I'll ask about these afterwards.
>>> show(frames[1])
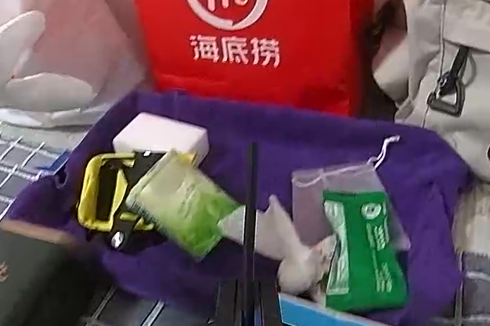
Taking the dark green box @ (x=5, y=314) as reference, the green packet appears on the right side in the photo.
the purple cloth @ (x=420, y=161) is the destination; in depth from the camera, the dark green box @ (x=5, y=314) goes farther
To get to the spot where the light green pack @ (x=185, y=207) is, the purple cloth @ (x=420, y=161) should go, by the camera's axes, 197mm to the left, 37mm down and 35mm back.
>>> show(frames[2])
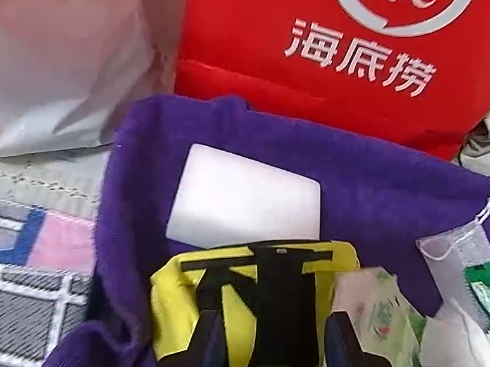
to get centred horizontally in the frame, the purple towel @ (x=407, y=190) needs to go left.
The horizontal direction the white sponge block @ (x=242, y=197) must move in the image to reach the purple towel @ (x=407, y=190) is right.
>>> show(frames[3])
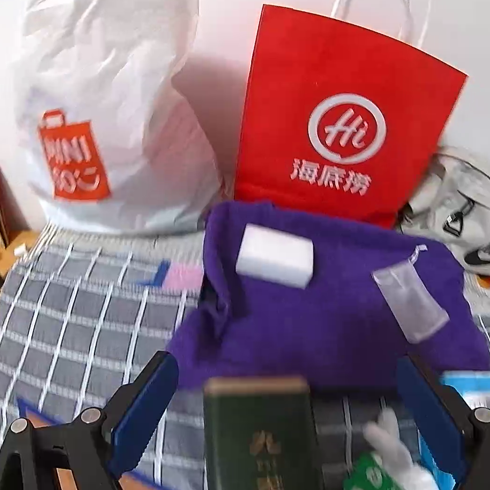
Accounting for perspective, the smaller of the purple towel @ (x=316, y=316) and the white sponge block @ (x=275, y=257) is the white sponge block.
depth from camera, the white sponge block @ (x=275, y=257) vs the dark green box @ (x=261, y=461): farther
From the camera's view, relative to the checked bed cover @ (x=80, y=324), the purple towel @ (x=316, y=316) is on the right.
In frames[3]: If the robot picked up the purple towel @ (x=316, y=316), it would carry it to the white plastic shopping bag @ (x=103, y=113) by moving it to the left in the frame.
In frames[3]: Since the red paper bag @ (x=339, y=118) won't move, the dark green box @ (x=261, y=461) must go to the right in the image to meet it.
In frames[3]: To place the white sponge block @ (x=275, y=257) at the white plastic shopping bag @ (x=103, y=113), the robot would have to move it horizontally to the left in the image.
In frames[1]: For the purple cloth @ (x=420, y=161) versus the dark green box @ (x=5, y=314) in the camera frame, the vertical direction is up.
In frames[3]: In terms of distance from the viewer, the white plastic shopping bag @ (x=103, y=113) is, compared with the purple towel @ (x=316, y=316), closer.
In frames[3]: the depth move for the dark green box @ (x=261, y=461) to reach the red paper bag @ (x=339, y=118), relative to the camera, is farther
